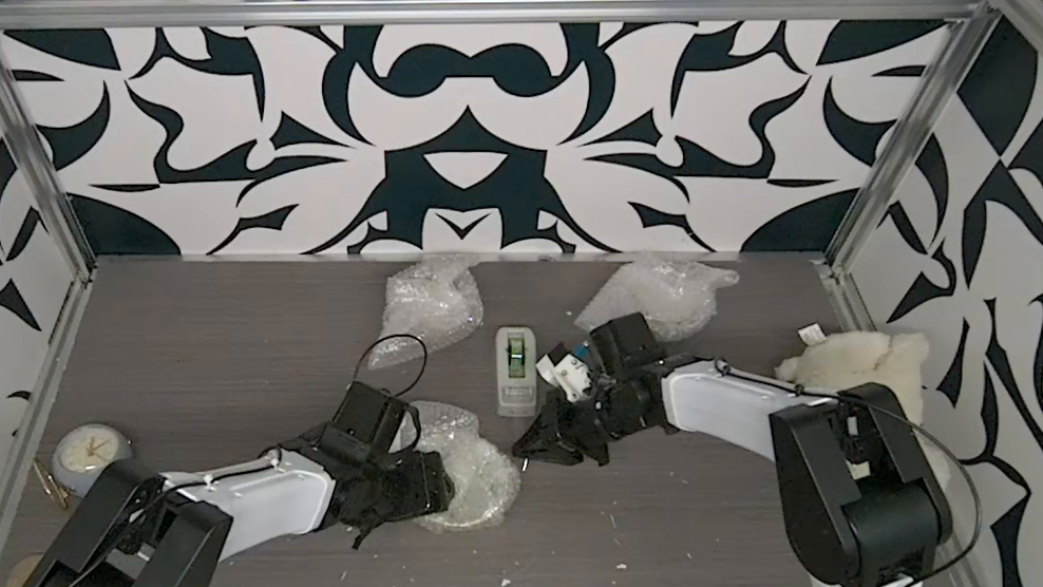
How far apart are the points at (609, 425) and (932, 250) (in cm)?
54.8
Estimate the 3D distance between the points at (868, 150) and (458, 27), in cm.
61.3
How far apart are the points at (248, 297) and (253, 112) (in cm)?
27.5
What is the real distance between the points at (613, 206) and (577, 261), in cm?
10.6
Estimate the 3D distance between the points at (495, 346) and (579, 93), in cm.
35.2
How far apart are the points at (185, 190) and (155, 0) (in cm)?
29.0
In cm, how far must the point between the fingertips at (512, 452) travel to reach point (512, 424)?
3.7
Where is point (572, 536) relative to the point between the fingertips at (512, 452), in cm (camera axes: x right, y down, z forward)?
6.6, 9.3, -4.4
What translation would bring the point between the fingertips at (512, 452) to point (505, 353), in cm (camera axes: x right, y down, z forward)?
-0.2, -12.0, 7.8
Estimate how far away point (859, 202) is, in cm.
117.9
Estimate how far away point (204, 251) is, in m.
1.271
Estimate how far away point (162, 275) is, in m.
1.233
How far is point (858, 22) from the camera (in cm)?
99.9
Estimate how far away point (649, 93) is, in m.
1.069
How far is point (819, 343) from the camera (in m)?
1.017
